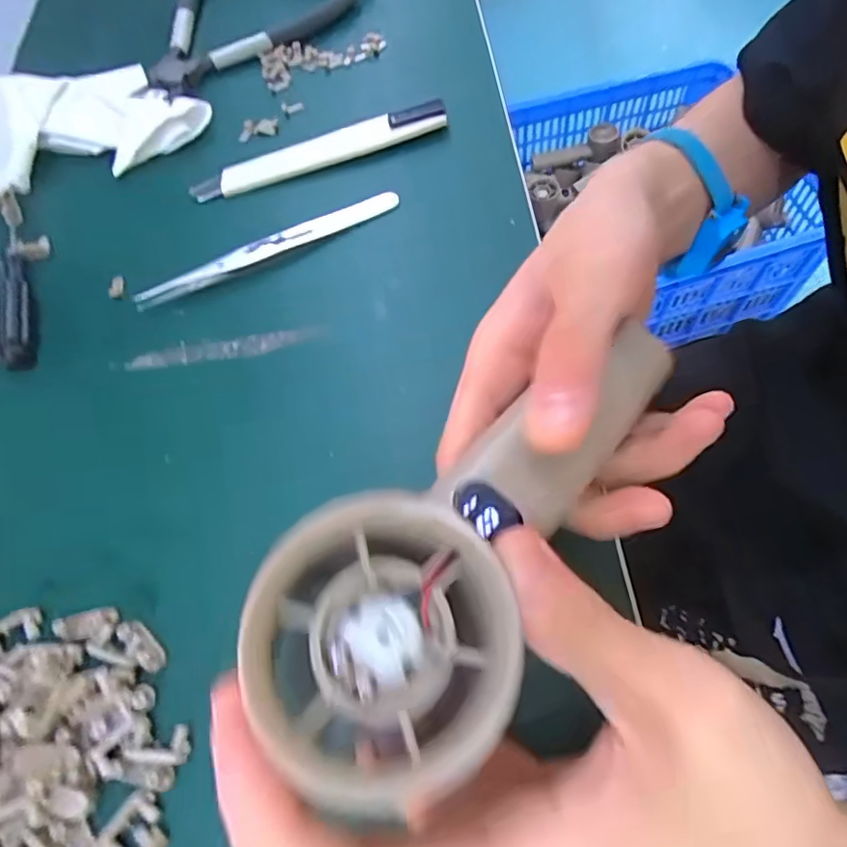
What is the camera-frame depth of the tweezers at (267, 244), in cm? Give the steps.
Edge pixels: (135, 303), (399, 195)
Real size across the line of sight ≈ 13.9 cm
Size in pixels = √((399 − 135)² + (303 − 195)²) = 285 px
Focal length ≈ 580 px
Distance = focal length × real size ÷ size in pixels = 580 × 13.9 ÷ 285 = 28.3 cm
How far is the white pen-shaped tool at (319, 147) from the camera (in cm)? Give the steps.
Edge pixels: (190, 193), (446, 113)
Real size across the line of sight ≈ 14.5 cm
Size in pixels = √((446 − 190)² + (193 − 113)²) = 268 px
Distance = focal length × real size ÷ size in pixels = 580 × 14.5 ÷ 268 = 31.4 cm
